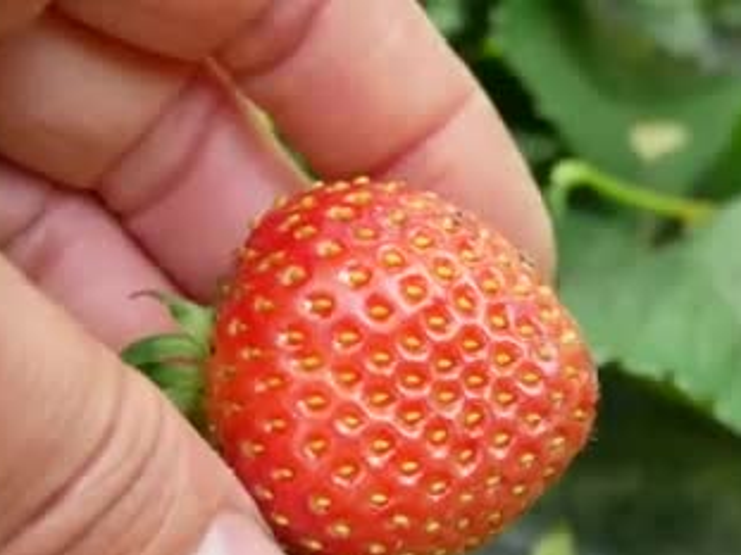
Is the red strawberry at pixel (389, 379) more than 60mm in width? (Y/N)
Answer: N
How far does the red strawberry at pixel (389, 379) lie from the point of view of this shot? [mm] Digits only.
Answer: 294
